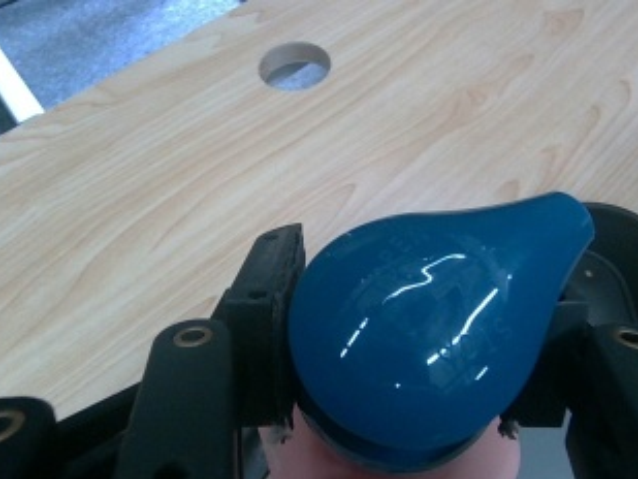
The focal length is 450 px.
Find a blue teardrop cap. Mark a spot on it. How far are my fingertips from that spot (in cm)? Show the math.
Where the fingertips would meet: at (383, 277), depth ≈ 11.4 cm
Blue teardrop cap: at (428, 292), depth ≈ 7.1 cm
Ahead = object depth - fingertip depth = 7.1 - 11.4 = -4.3 cm
Right of the fingertips ≈ 0.4 cm
Down from the fingertips ≈ -0.1 cm
Straight-line distance = √(ahead² + right² + down²) = √((-4.3)² + 0.4² + (-0.1)²) = 4.3 cm
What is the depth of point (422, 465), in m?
0.077
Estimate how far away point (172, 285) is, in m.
0.230
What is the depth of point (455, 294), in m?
0.071
